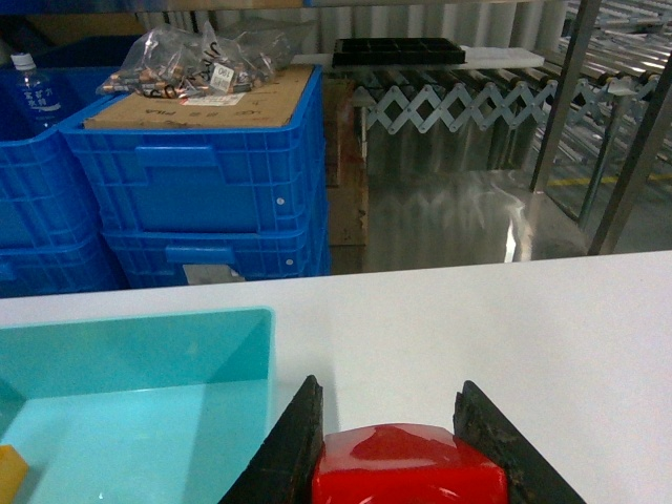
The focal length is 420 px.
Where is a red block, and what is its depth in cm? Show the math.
Location: (410, 464)
Edges: (319, 463), (494, 463)
Span in pixels = 494 - 319 = 175 px
Real span ≈ 2.9 cm
Depth = focal length * real span / span in pixels = 420 * 2.9 / 175 = 7.0 cm
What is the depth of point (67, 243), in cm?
60.4
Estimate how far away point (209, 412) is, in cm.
42.3
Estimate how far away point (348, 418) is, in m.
0.421
